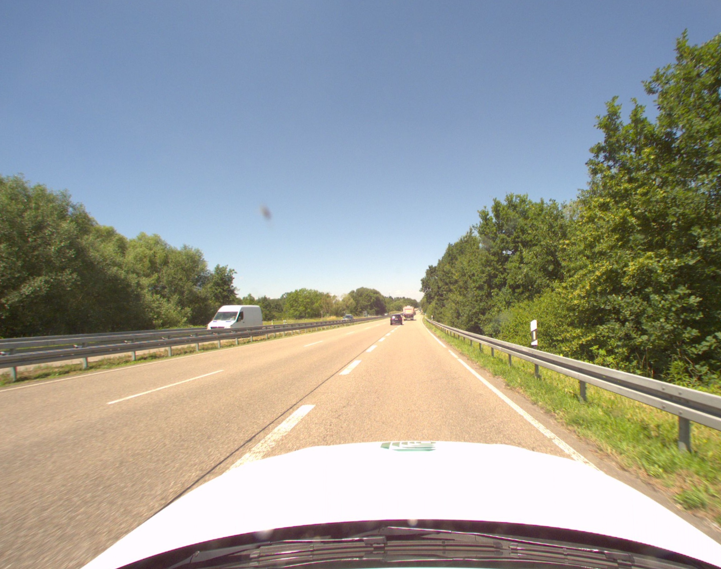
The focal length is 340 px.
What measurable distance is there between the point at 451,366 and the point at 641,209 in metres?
6.17

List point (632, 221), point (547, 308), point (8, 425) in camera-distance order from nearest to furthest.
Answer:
point (8, 425) → point (632, 221) → point (547, 308)

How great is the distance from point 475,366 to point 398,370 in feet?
7.43

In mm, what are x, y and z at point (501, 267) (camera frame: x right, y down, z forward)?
(9658, -1134, 22072)

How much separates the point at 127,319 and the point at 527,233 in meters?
38.5

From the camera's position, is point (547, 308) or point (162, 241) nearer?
point (547, 308)

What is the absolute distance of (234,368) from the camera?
1108 centimetres

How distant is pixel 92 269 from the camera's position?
30.2 meters

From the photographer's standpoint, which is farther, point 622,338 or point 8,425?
point 622,338

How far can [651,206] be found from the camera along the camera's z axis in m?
7.26

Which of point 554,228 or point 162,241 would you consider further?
point 162,241

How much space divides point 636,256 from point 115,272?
132 feet

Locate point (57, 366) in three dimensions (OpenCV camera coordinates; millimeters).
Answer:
(-9731, 2730, 12363)

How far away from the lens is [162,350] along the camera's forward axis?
1825 cm

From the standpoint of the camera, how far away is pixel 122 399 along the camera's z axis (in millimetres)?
7178

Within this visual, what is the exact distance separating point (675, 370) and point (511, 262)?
13.0m

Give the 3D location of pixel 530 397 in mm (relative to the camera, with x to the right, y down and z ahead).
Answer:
(2971, 1943, 5445)

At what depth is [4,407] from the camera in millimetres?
6900

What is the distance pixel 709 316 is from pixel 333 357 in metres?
10.7

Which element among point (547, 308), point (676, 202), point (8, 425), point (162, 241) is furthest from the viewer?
point (162, 241)

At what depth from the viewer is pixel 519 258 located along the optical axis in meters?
18.4

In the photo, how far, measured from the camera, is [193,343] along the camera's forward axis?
17587 mm

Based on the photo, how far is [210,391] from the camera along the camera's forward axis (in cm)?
763
